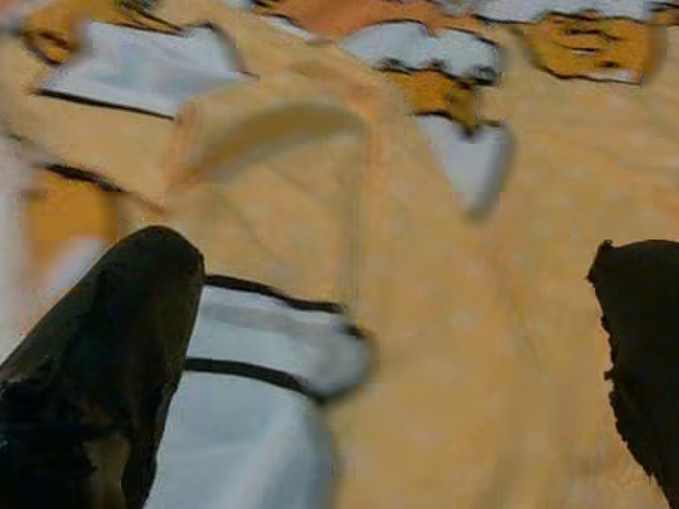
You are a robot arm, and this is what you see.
Prompt: Which sits further from the lens, pixel (238, 247) or pixel (229, 26)?
a: pixel (238, 247) b: pixel (229, 26)
Response: b

Prompt: Which sits further from the lens, pixel (99, 361) or pixel (0, 298)?
a: pixel (0, 298) b: pixel (99, 361)
Response: a

Prompt: Which sits further from the lens, pixel (56, 361) or pixel (434, 443)?
a: pixel (434, 443) b: pixel (56, 361)
Response: a

Prompt: Between pixel (434, 443) and pixel (238, 247), what's the distance?
a: 6 centimetres b: 12 centimetres
Response: b

Prompt: What depth does the camera see pixel (465, 277) at?
a: 30 centimetres b: 14 centimetres
Response: a

Prompt: Pixel (465, 277) to pixel (229, 26), how far?
a: 25 centimetres b: 5 centimetres c: 11 centimetres
Response: a

